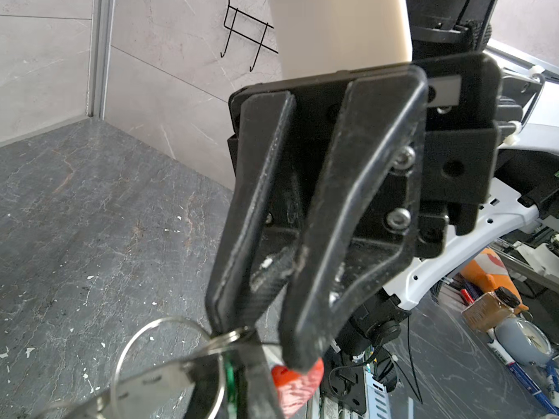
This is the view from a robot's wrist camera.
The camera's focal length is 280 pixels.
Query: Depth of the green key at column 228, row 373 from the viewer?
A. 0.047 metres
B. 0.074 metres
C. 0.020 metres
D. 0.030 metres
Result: B. 0.074 metres
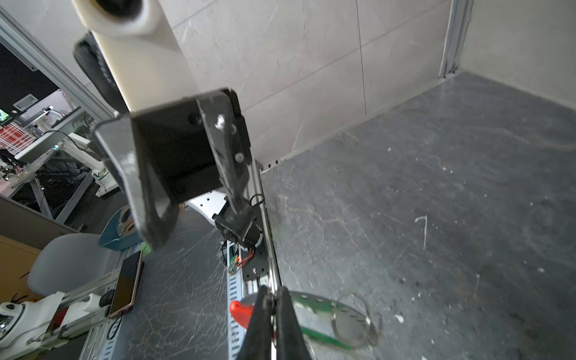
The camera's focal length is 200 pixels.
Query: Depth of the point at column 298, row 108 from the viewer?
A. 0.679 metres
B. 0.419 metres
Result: A. 0.679 metres
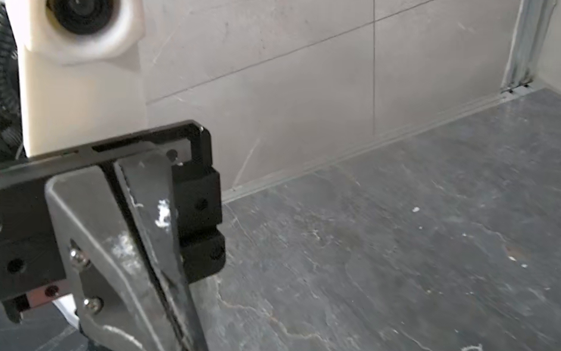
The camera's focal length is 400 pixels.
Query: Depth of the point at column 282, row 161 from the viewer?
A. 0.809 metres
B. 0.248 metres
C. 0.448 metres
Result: A. 0.809 metres
